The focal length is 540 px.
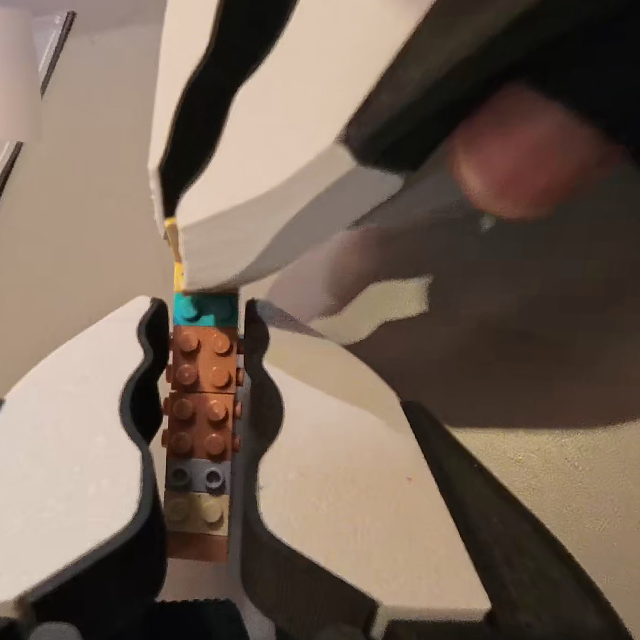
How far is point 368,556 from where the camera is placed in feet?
0.23

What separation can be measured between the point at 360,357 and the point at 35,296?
5.26 inches

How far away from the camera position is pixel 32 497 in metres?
0.07

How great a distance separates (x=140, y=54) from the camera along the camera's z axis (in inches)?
8.89

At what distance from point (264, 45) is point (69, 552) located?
0.09 meters

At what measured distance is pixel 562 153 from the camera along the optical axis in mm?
78

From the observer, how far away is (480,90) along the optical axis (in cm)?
7.1

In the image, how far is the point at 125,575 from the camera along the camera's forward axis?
0.06 meters

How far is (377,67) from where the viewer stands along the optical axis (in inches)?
2.72

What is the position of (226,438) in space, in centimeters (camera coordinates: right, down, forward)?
(-2.3, 2.8, 12.4)

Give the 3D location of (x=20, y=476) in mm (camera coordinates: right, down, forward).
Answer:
(-43, 23, 69)

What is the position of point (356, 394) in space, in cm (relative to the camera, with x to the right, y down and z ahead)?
(0.6, 1.4, 9.8)

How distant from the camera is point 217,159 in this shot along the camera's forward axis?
9.2 centimetres

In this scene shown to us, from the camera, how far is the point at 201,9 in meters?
0.10
